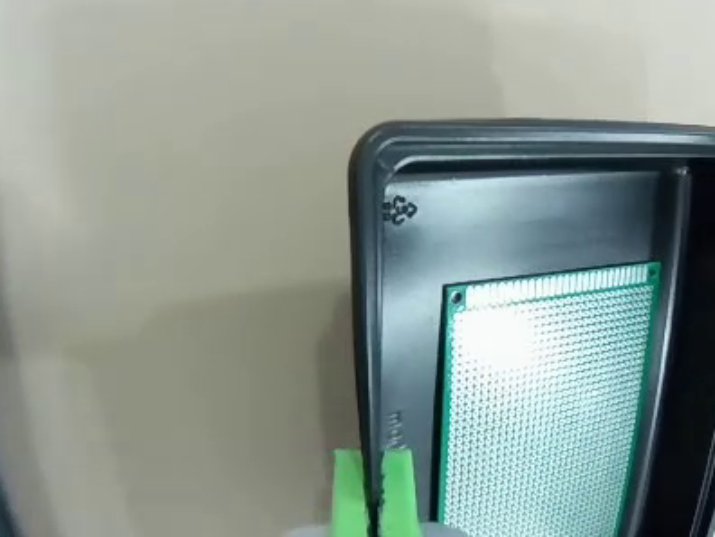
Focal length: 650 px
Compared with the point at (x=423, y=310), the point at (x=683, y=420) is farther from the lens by 1.1 inches.
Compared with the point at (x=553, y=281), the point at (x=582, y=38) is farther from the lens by 2.8 inches.
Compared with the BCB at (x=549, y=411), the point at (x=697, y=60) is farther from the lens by 3.4 inches.
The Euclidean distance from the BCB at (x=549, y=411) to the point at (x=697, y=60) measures 7.4 inches.
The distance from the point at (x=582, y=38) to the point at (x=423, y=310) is 5.8 inches.
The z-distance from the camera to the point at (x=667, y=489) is 7.4 inches.
